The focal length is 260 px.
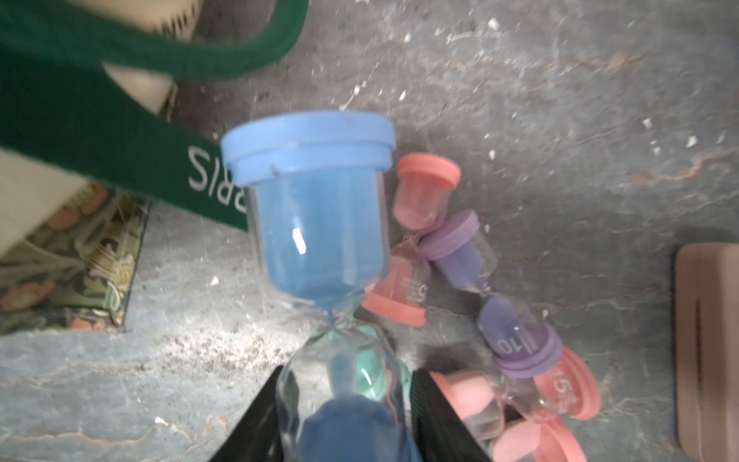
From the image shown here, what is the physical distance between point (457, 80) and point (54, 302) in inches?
11.95

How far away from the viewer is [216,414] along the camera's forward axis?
17.4 cm

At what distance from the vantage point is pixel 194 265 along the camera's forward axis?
179 millimetres

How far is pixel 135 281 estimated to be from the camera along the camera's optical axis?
174 mm

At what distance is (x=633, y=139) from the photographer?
228 mm

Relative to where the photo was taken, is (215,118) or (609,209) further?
(609,209)

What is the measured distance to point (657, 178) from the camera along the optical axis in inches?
8.99

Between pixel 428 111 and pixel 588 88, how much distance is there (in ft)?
0.488

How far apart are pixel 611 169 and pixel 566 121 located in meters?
0.056

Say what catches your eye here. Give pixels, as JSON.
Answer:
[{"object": "blue hourglass", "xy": [316, 208]}, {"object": "flat pink case", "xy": [708, 340]}]

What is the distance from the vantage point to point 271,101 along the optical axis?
193 millimetres

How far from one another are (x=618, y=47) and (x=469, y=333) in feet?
0.896

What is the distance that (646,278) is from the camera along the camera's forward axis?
0.221 m

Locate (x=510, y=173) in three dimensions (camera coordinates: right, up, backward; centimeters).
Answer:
(12.6, 4.4, -21.2)

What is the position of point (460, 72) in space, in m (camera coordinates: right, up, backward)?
(0.085, 0.122, -0.212)

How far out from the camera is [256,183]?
7.5cm

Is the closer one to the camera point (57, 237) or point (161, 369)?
point (57, 237)

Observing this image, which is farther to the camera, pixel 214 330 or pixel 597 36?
pixel 597 36
